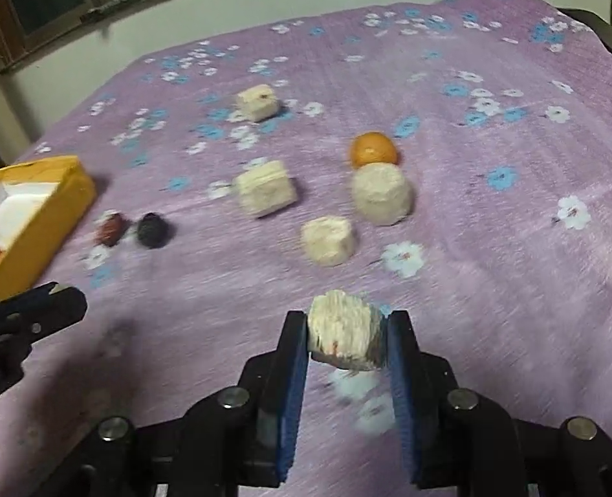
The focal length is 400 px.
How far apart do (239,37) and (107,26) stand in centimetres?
109.9

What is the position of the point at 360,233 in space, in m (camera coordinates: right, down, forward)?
(0.032, -0.008, 0.230)

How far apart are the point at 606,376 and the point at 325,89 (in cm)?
34.7

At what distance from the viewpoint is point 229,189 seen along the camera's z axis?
292 millimetres

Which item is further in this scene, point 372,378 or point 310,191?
point 310,191

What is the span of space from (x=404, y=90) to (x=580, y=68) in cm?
18.9

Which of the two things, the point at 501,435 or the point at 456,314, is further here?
the point at 456,314

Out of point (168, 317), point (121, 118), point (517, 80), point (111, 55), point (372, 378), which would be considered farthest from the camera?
point (111, 55)

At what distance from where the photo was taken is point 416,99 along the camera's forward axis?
303 millimetres

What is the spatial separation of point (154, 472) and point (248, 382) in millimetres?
30

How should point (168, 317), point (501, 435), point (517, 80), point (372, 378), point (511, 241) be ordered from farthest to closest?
point (517, 80), point (168, 317), point (511, 241), point (372, 378), point (501, 435)

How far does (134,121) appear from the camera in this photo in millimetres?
457

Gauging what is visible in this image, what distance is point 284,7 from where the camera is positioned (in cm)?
113.7

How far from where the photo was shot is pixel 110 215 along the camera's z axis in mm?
285

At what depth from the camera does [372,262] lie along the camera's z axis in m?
0.213

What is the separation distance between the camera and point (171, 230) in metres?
0.274

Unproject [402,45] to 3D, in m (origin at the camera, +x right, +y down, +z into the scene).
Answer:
(0.107, -0.233, 0.406)

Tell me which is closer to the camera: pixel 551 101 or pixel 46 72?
pixel 551 101

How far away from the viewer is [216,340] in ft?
0.662

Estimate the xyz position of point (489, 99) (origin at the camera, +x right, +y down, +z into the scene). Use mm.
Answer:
(148, -121, 283)

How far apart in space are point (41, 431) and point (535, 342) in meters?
0.268

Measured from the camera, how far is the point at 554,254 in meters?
0.178

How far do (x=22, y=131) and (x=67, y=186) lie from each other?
184.1 centimetres
